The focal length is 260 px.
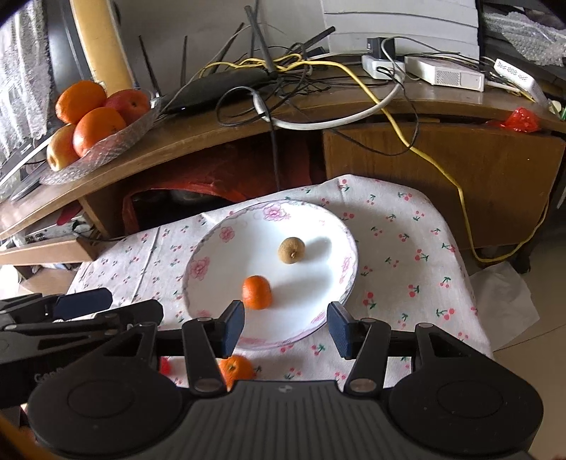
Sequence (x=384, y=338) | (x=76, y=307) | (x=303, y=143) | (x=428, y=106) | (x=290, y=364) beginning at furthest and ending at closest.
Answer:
(x=303, y=143) → (x=428, y=106) → (x=290, y=364) → (x=76, y=307) → (x=384, y=338)

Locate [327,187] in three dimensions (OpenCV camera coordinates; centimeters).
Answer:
(5.3, -7.2, 32.1)

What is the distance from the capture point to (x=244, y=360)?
0.21 metres

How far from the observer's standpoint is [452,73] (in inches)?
11.39

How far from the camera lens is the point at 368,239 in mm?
288

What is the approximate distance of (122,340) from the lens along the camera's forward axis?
70 millimetres

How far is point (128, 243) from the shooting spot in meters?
0.39

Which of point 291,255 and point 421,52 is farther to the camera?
point 421,52

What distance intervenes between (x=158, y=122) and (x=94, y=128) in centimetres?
14.9

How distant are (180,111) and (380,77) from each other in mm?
334

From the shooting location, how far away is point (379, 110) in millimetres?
268

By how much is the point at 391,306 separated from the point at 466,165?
0.769 ft

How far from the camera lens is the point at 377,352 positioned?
72 mm

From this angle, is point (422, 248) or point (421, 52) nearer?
point (422, 248)

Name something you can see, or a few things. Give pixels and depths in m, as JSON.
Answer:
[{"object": "curved wooden desk", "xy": [219, 141], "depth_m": 0.294}, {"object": "cherry-print cloth", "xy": [399, 226], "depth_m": 0.286}, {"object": "white wall", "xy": [198, 32], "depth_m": 0.458}, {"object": "router", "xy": [219, 88], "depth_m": 0.363}, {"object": "flowered plate", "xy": [339, 283], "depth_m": 0.242}]

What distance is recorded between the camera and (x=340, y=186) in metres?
0.32

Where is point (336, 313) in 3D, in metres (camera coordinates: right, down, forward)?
(0.024, 0.031, 0.116)

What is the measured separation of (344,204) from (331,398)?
0.914ft
